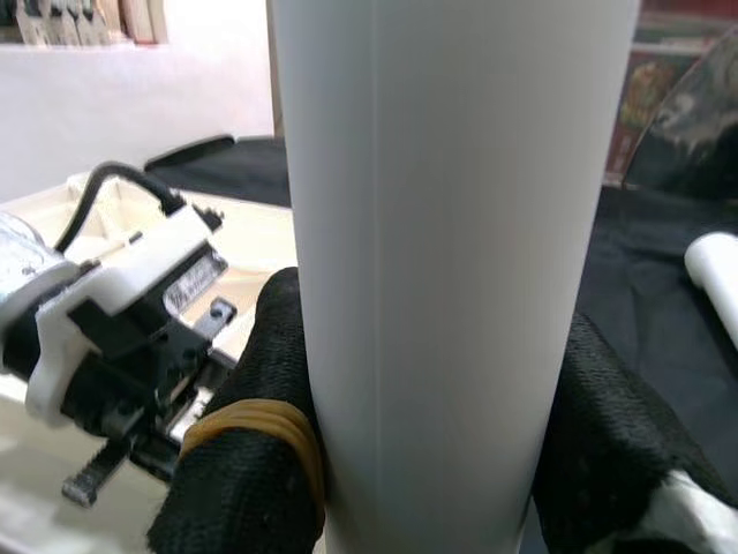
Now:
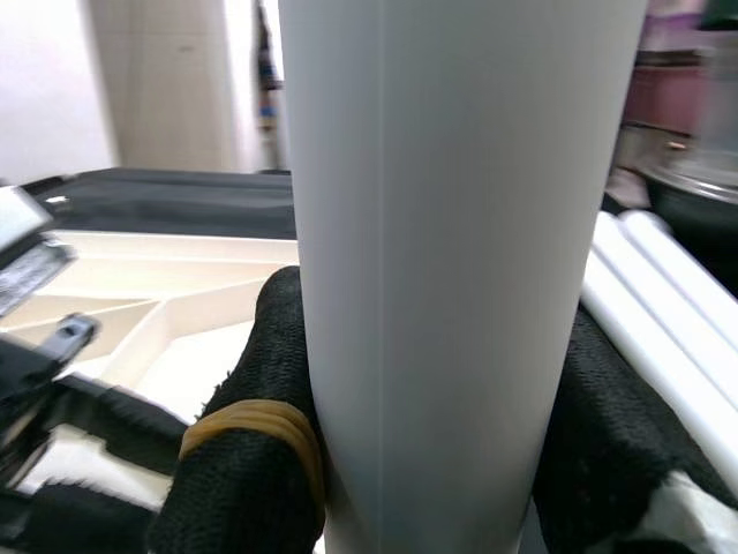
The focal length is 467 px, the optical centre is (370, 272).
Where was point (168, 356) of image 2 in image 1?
hidden
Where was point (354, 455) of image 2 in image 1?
on the gripper
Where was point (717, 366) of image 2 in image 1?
out of view
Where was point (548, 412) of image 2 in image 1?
on the gripper
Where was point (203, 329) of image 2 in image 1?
hidden
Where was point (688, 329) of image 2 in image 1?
out of view
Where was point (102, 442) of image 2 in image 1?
hidden
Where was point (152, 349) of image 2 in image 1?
hidden
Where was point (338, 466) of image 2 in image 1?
on the gripper
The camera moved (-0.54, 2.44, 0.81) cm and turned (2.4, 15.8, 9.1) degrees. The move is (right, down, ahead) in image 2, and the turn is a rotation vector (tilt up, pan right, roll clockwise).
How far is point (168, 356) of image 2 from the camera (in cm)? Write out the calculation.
Same point in image 1: hidden, so can't triangulate
Depth by eye ~ 30.0 cm
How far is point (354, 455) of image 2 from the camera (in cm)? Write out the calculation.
Same point in image 1: it moves with the camera, so can't triangulate
Depth by eye ~ 6.0 cm
